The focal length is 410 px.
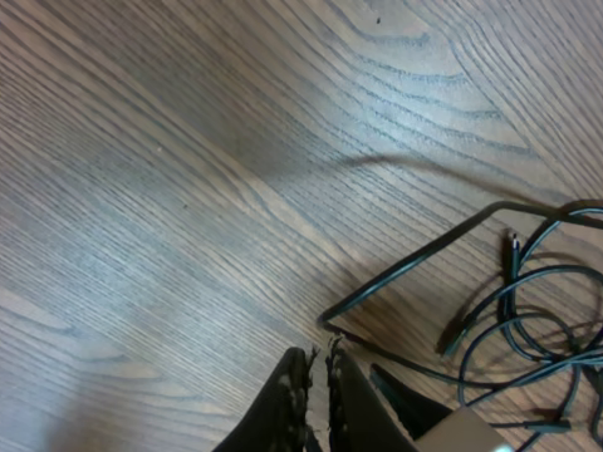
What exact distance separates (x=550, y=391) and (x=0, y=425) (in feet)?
1.402

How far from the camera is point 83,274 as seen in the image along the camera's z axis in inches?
10.49

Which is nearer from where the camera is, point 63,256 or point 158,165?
point 158,165

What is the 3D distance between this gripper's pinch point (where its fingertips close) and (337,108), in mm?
168

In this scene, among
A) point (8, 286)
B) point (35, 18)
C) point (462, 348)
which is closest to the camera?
point (35, 18)

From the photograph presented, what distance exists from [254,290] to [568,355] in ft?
0.804

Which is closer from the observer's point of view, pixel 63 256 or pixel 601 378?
pixel 63 256

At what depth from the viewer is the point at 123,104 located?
22.7cm

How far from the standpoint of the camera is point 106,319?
0.280m

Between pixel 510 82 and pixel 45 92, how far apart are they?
0.838ft

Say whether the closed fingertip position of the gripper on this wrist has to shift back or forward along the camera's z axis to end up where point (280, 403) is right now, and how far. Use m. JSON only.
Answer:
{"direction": "back", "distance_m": 0.028}

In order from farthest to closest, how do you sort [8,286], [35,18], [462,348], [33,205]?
[462,348], [8,286], [33,205], [35,18]

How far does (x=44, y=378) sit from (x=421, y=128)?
0.309 m

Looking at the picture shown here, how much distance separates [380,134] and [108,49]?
0.152 metres

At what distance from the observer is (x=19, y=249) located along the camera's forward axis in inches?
10.20

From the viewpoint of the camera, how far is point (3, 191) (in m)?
0.245

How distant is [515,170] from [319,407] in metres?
0.224

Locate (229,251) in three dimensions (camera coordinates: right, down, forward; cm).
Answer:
(-4.5, 1.6, 26.3)

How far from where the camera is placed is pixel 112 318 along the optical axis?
0.280 metres

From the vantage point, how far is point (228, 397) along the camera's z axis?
31.0 centimetres

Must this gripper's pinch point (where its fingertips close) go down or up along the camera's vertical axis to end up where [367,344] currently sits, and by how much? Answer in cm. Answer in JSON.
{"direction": "down", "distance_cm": 5.2}

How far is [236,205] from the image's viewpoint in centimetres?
25.1

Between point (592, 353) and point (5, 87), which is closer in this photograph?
point (5, 87)

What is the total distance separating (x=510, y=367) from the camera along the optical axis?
307 mm

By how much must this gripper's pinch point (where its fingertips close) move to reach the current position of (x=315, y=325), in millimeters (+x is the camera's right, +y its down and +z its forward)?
(6, 36, 191)

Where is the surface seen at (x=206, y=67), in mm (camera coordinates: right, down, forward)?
(-50, -85, 220)

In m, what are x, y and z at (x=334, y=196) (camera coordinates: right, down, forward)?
(0.021, -0.018, 0.250)
